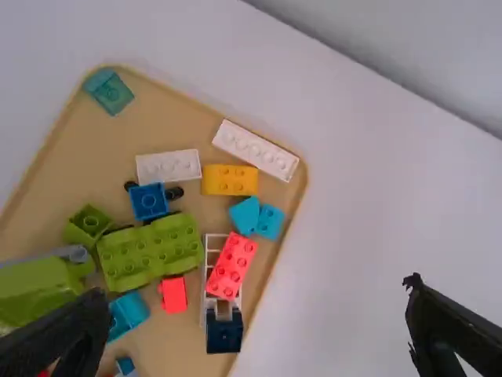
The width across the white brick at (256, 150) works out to 3.2 centimetres.
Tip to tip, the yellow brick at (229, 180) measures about 6.0 centimetres.
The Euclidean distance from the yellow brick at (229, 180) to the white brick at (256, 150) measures 4.7 centimetres.
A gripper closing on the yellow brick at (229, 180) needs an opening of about 3.3 centimetres.
